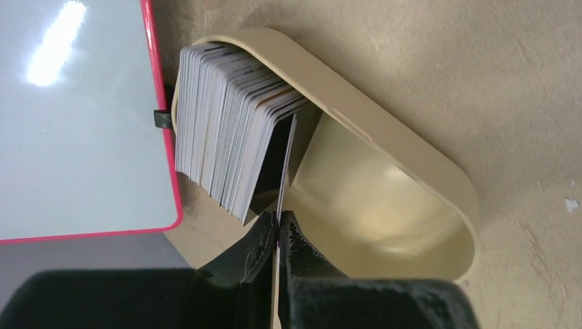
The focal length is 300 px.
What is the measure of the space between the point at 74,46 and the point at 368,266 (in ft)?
0.766

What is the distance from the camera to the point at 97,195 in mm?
259

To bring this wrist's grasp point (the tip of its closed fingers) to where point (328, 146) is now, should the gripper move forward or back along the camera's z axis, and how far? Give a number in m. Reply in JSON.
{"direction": "forward", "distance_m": 0.046}

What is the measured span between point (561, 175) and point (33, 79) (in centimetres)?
30.1

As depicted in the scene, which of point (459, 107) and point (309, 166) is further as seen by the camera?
point (309, 166)

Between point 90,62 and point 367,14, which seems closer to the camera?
point 367,14

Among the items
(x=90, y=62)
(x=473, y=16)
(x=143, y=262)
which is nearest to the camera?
(x=473, y=16)

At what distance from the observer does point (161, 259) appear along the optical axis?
42.6 centimetres

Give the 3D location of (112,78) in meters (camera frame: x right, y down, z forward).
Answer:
(-0.119, -0.058, 0.190)

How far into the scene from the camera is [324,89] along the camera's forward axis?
14.2 cm

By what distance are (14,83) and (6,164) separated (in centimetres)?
7.6

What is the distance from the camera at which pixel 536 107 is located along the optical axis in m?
0.132

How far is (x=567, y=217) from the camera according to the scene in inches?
5.92

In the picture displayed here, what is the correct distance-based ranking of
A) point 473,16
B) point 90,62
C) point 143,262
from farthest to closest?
1. point 143,262
2. point 90,62
3. point 473,16

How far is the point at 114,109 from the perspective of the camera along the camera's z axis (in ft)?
0.673

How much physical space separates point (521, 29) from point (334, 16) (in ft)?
0.271

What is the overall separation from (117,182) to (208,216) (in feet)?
0.321

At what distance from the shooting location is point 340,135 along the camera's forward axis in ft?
0.610

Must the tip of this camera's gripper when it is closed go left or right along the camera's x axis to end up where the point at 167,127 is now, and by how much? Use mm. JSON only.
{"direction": "left", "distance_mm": 84}

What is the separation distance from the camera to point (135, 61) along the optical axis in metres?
0.185

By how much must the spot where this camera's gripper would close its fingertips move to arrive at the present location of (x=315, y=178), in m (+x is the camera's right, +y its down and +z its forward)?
(0.022, -0.017, 0.065)

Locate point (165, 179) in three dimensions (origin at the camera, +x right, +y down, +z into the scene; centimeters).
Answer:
(-11.6, 1.1, 26.2)

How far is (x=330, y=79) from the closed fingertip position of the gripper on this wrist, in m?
0.075

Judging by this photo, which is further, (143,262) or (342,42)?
(143,262)

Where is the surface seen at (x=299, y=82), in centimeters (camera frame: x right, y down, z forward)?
(0.2, -3.9, 13.5)

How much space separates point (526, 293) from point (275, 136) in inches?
7.40

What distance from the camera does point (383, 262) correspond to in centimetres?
21.2
